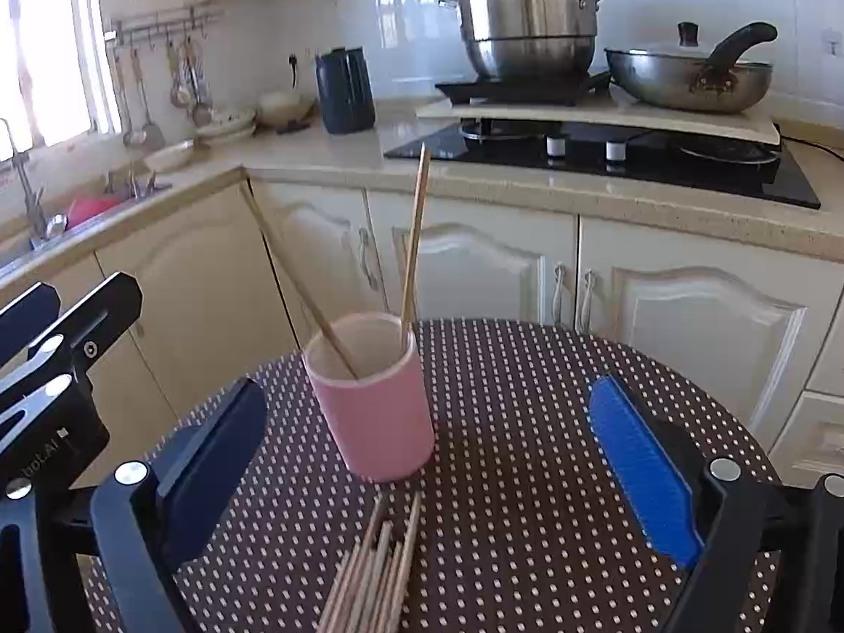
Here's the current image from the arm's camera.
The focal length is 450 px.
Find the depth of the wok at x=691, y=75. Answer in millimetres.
550 mm.
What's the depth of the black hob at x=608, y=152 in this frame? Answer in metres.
0.637 m.
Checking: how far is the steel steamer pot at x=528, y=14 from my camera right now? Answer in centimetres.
70.0 cm.
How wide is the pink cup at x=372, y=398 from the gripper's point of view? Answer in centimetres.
7.8 cm.
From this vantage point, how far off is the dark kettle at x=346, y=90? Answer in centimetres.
110.6 cm.
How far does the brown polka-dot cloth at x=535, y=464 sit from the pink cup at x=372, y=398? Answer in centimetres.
14.6 cm.
